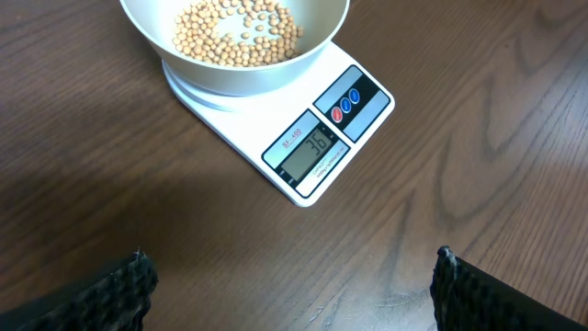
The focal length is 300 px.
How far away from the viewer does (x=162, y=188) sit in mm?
259

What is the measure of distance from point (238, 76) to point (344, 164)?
0.417ft

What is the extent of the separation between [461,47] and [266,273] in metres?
0.348

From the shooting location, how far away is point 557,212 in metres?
0.305

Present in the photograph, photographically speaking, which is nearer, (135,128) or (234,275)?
(234,275)

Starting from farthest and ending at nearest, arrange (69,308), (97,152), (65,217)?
(97,152) → (65,217) → (69,308)

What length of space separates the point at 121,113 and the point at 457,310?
298 mm

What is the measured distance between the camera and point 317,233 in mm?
264

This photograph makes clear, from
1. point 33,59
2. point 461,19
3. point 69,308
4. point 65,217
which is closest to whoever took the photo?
point 69,308

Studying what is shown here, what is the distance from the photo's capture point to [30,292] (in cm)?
22.1

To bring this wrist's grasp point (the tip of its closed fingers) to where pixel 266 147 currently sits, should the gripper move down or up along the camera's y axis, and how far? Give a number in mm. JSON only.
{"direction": "up", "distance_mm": 49}

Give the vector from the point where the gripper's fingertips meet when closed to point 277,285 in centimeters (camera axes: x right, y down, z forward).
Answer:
(-1.5, 6.5, 15.0)

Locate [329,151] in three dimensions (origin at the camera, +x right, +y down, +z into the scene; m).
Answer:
(0.030, -0.013, 0.275)

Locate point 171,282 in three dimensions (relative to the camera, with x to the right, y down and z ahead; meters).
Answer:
(-0.099, 0.093, 0.235)

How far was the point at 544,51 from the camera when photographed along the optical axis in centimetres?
38.3

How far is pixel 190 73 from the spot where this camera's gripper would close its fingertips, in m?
0.166

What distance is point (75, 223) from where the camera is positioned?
0.240m

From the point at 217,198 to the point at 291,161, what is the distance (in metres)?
0.073

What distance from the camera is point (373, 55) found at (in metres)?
0.341

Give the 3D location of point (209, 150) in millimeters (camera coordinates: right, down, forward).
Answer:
(-81, -14, 276)

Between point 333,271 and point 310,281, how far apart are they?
22mm

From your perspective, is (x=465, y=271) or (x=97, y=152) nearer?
(x=465, y=271)

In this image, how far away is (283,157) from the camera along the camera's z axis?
10.36 inches

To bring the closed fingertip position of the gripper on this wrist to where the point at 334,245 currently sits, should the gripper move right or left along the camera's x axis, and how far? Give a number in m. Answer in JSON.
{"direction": "right", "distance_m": 0.034}

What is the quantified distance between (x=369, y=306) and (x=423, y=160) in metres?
0.151

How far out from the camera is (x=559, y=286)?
10.98 inches

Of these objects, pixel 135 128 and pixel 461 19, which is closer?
pixel 135 128
